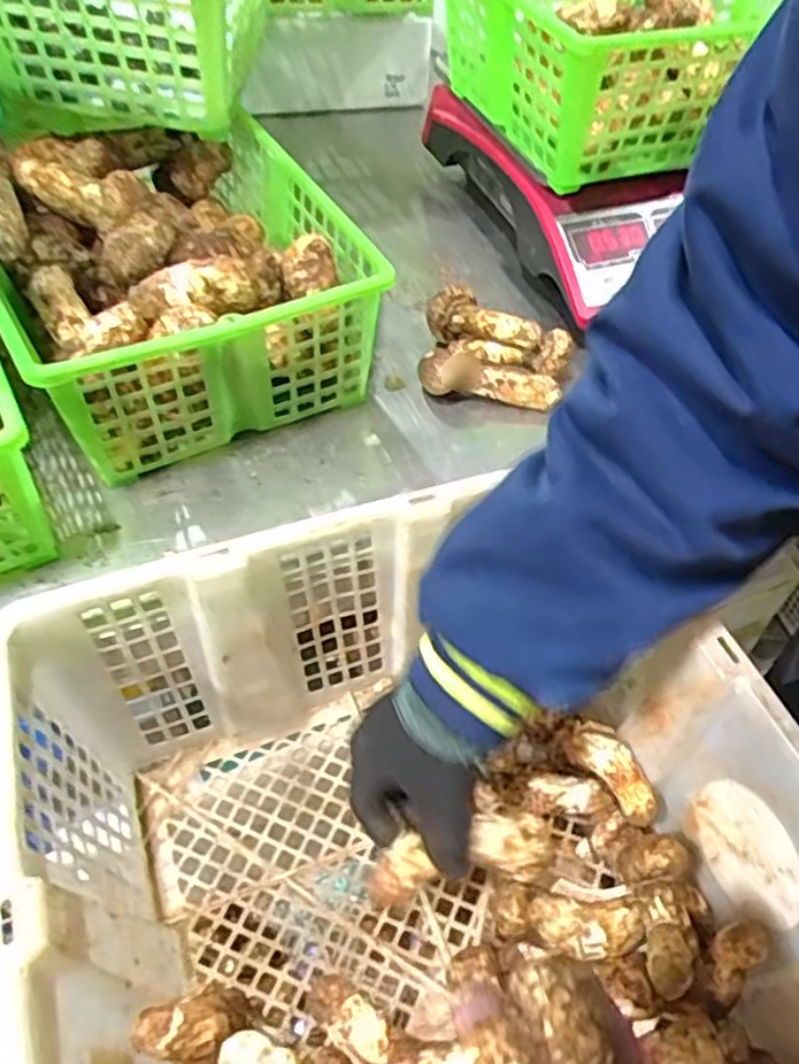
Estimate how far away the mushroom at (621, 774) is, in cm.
47.7
